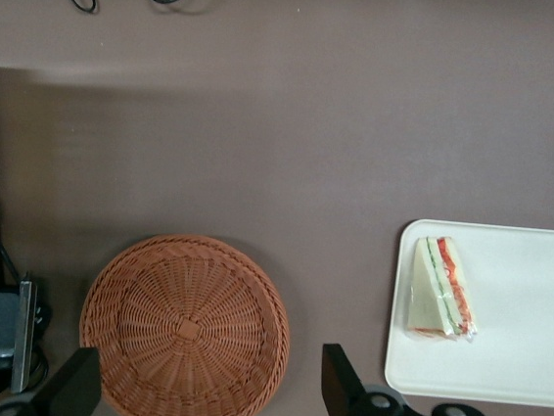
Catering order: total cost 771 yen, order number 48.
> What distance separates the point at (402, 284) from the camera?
56.7 centimeters
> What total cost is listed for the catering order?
771 yen
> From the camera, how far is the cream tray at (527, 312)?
56.7 centimeters
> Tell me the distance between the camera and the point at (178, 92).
55.4 centimeters
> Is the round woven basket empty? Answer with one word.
Yes
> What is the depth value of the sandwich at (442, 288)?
51.3 centimeters
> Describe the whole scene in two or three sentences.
A round woven basket, empty inside, sits on a plain greyish-brown surface. To the right, a wrapped triangular sandwich rests on a white rectangular tray. Dark gripper parts show along the bottom edge, with some black cable and equipment at the left.
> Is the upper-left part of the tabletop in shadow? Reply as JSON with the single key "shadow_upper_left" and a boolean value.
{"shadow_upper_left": true}
